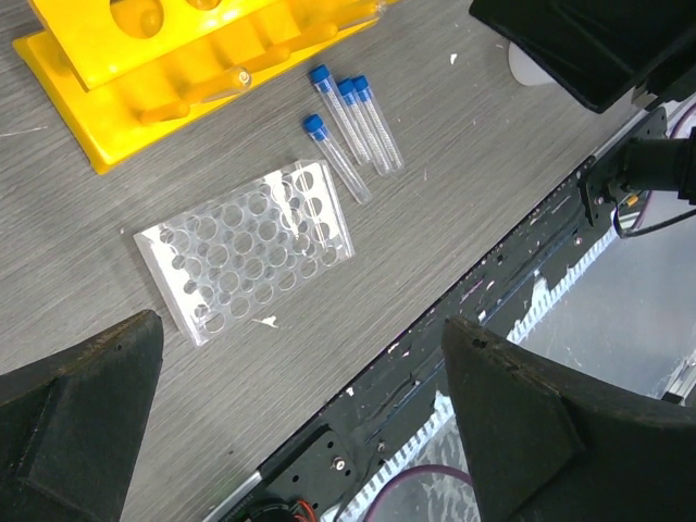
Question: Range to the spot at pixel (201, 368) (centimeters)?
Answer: 33.0

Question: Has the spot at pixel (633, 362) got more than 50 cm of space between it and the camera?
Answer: Yes.

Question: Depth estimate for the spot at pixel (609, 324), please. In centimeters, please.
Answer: 69.4

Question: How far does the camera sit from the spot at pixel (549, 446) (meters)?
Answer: 0.086

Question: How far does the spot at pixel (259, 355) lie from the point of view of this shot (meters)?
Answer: 0.357

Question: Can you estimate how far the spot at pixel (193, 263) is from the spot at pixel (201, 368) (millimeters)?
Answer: 80

